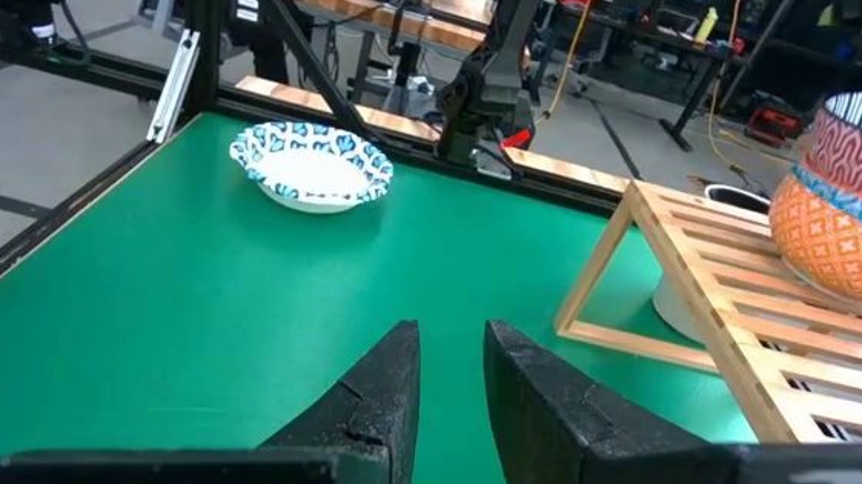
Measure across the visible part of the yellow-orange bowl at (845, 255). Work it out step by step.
Real size ≈ 4.8 cm
Edges: (819, 287), (858, 220)
Size in pixels = √((858 - 819)² + (287 - 220)²) = 78 px
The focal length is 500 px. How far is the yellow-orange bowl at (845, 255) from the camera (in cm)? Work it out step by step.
Depth = focal length × real size / size in pixels = 500 × 4.8 / 78 = 30.8 cm
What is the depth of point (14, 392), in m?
0.31
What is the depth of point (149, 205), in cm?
49.6
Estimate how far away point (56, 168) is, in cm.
189.2
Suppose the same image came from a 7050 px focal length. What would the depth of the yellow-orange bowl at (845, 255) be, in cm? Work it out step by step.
Depth = focal length × real size / size in pixels = 7050 × 4.8 / 78 = 433.8 cm
